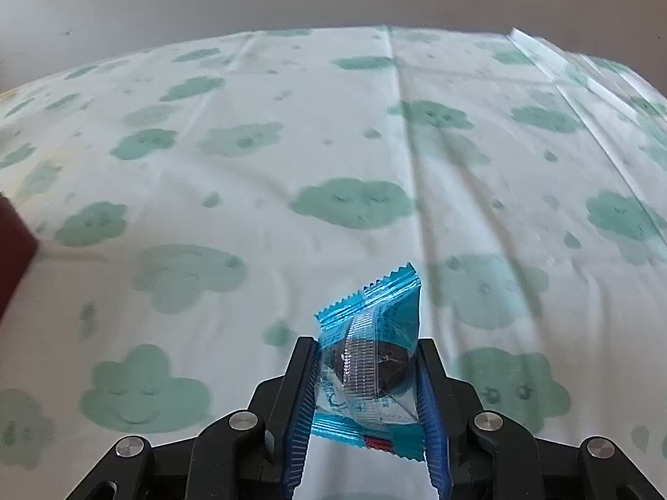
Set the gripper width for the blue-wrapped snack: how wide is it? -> 27 millimetres, roughly.
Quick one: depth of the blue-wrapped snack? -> Depth: 98 millimetres.
